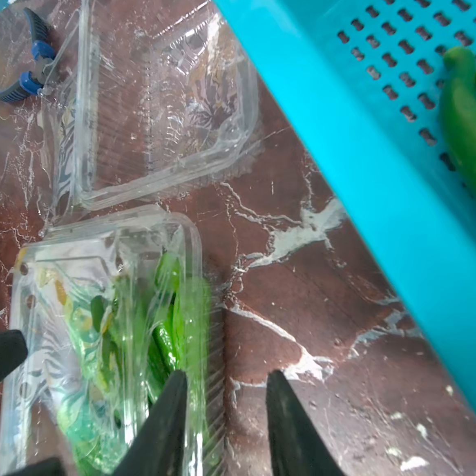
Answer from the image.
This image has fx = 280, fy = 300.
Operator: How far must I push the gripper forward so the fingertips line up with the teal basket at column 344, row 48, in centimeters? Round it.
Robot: Roughly 13 cm.
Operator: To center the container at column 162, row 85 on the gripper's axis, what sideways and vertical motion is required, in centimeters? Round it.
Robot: Aligning the claw with the container at column 162, row 85 in the gripper's own frame takes 6 cm to the left and 8 cm up.
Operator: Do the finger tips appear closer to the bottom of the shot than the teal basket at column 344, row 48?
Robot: Yes.
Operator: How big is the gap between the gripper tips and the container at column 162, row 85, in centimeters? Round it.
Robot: Approximately 23 cm.
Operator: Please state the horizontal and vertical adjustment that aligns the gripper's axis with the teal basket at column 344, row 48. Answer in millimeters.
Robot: Move 70 mm to the right and 104 mm up.
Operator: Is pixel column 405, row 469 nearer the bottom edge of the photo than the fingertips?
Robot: Yes.
